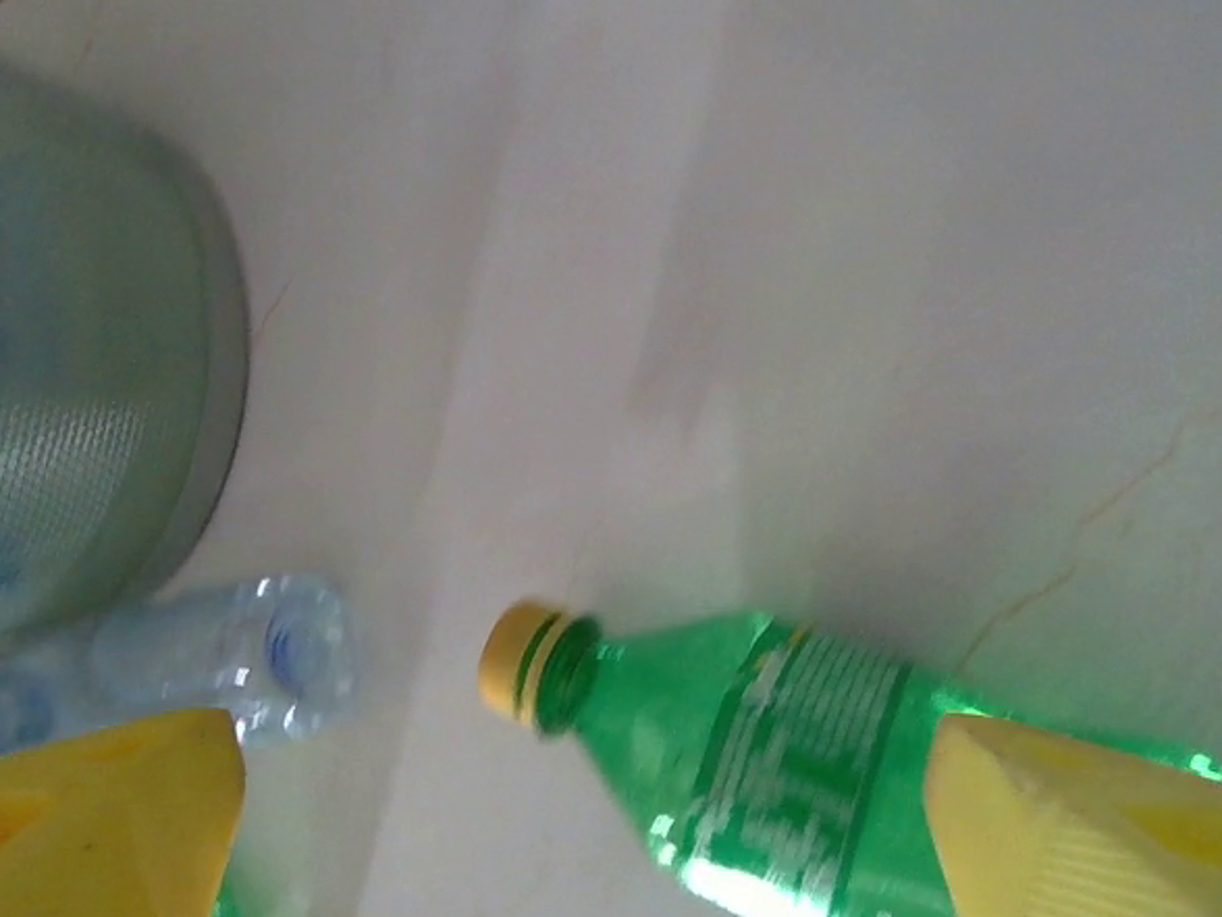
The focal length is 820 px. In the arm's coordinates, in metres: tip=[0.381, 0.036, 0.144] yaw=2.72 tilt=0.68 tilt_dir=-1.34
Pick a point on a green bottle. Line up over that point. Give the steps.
Green bottle: at (759, 745)
Where the gripper would land: (767, 639)
Error right in the image ≈ 0.002 m
Error up in the image ≈ -0.018 m
Image right, in the arm's axes = (cos(yaw), sin(yaw)) = (cos(2.72), sin(2.72)) = (-0.912, 0.409)
Image up, in the arm's axes = (-sin(yaw), cos(yaw)) = (-0.409, -0.912)
Move = error right × image right + error up × image up = 0.002 × (-0.912, 0.409) + (-0.018) × (-0.409, -0.912) = (0.006, 0.017) m
New position = tip + move = (0.381, 0.036) + (0.006, 0.017) = (0.387, 0.053) m
Distance to move = √(0.006² + 0.017²) = 0.018 m
Lined up before moving (within 0.02 m)? 0.018 < 0.02, so yes
